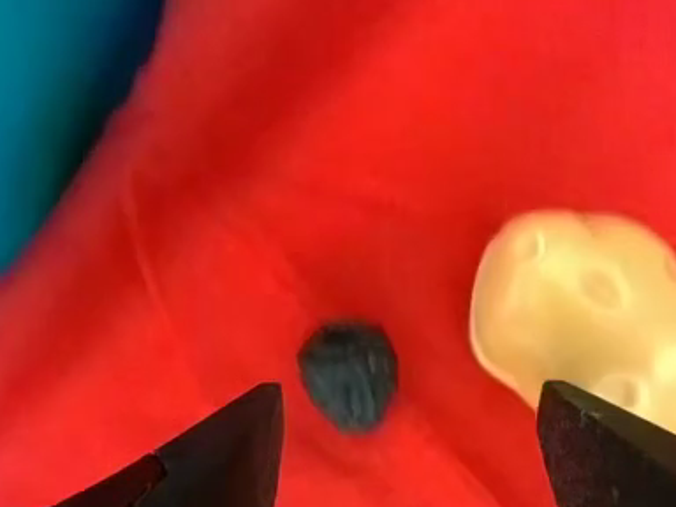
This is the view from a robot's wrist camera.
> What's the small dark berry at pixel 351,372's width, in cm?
2.3
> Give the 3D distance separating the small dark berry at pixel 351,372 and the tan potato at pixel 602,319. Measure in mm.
57
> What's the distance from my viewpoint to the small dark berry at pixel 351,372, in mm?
138
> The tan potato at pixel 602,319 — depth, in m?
0.115
